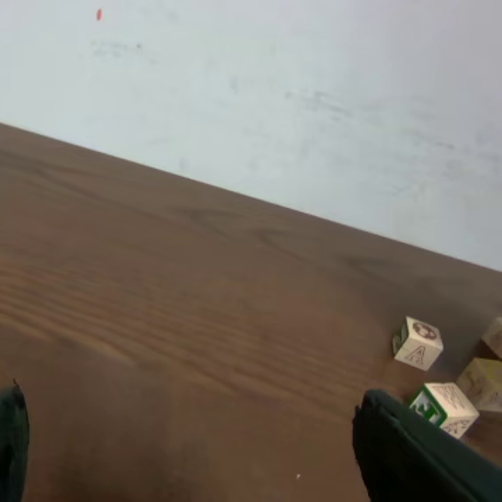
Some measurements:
Query: Camera's-eye view: which sideways move, right or left, would risk hitting the cream cube at (x=491, y=388)?
Result: right
Query: With x increasing rightward, is the step dx from the image centre to the whitish block at (x=417, y=343) positive?
Result: yes
